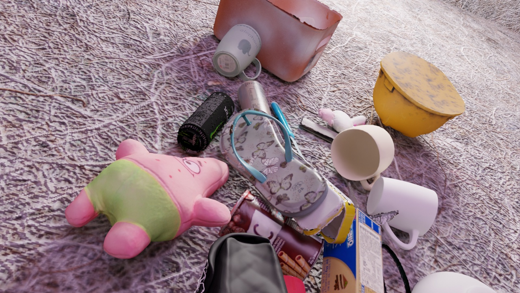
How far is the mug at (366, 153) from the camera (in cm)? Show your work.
Opposite edges: (381, 127), (342, 176)
Physical span ≈ 11.6 cm
Apparent span = √((381 − 342)² + (176 − 127)²) = 63 px
Focal length ≈ 370 px
Distance = focal length × physical span ÷ apparent span = 370 × 11.6 ÷ 63 = 68.1 cm
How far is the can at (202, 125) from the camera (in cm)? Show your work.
Opposite edges: (227, 94), (183, 149)
Physical span ≈ 11.8 cm
Apparent span = √((227 − 183)² + (149 − 94)²) = 70 px
Distance = focal length × physical span ÷ apparent span = 370 × 11.8 ÷ 70 = 62.4 cm
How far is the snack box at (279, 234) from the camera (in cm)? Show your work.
Opposite edges: (230, 211), (315, 261)
Physical span ≈ 12.9 cm
Apparent span = √((315 − 230)² + (261 − 211)²) = 99 px
Distance = focal length × physical span ÷ apparent span = 370 × 12.9 ÷ 99 = 48.2 cm
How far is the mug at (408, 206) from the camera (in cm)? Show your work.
Opposite edges: (367, 200), (433, 223)
Physical span ≈ 11.5 cm
Apparent span = √((433 − 367)² + (223 − 200)²) = 70 px
Distance = focal length × physical span ÷ apparent span = 370 × 11.5 ÷ 70 = 60.8 cm
